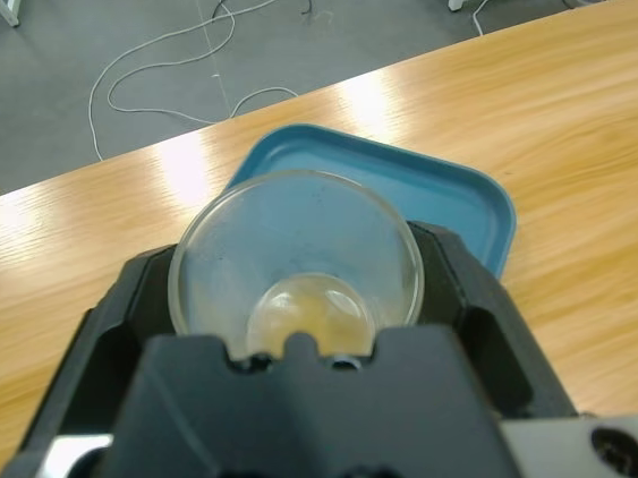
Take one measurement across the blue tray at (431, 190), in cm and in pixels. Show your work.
Actual size: about 16.9 cm
Opposite edges: (255, 145), (514, 232)
Size in pixels = sqrt((514 - 255)^2 + (232 - 145)^2) = 273 px
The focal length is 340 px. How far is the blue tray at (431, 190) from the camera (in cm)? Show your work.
Depth = focal length * actual size / size in pixels = 340 * 16.9 / 273 = 21.0 cm
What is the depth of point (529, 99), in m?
0.23
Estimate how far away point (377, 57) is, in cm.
136.1
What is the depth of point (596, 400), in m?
0.16
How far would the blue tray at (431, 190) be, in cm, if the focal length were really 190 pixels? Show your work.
Depth = focal length * actual size / size in pixels = 190 * 16.9 / 273 = 11.8 cm
